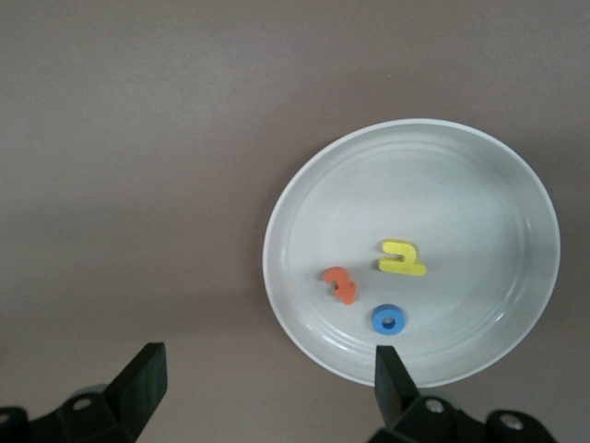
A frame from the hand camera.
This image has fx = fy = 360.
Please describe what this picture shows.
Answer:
The picture shows a pale round plate holding small yellow, orange and blue pieces, viewed from above with two black gripper fingers at the lower edge.
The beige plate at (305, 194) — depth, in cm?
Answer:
Roughly 25.1 centimeters from the viewpoint.
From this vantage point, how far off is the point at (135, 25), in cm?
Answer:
It's about 24.4 centimeters away.
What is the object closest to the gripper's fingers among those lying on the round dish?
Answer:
A blue ring-shaped piece
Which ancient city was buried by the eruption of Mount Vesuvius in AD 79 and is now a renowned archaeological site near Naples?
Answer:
The city was Pompeii.
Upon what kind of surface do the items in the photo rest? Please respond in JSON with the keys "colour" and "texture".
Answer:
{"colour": "greyish brown", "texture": "smooth and plain"}
